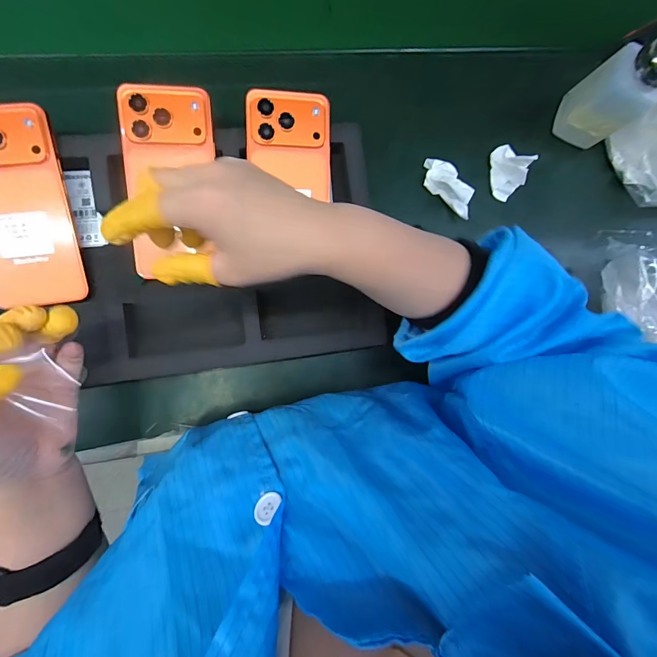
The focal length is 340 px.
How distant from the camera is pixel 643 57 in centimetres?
30.1

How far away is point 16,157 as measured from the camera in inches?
11.13

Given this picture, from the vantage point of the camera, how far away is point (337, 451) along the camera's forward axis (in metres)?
0.238

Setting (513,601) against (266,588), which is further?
(266,588)

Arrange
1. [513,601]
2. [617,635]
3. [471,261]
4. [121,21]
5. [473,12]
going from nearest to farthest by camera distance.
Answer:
[617,635], [513,601], [471,261], [121,21], [473,12]

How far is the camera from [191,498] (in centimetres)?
22.7

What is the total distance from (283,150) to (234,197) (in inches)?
6.73

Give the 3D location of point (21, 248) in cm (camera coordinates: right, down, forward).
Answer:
(-26.4, -6.9, 29.1)

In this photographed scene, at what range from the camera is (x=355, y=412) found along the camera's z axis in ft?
0.909

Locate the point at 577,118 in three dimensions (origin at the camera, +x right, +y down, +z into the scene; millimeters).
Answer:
(269, -226, 361)

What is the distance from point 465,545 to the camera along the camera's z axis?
16.7cm

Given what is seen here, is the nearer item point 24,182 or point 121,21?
point 24,182

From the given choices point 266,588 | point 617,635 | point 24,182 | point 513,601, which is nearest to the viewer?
point 617,635

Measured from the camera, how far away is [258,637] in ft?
0.515

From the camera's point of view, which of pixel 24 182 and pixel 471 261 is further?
pixel 24 182

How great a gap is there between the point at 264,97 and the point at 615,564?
0.384 m

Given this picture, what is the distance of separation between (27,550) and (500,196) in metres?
0.513

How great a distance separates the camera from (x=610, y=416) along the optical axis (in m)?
0.177

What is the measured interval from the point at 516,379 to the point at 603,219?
12.73 inches

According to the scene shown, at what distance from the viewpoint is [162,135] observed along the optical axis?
0.967ft

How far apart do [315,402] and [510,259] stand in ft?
0.618

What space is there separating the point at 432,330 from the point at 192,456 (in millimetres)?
200

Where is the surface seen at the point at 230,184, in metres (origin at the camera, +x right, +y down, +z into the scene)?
(-0.051, -0.074, 0.174)
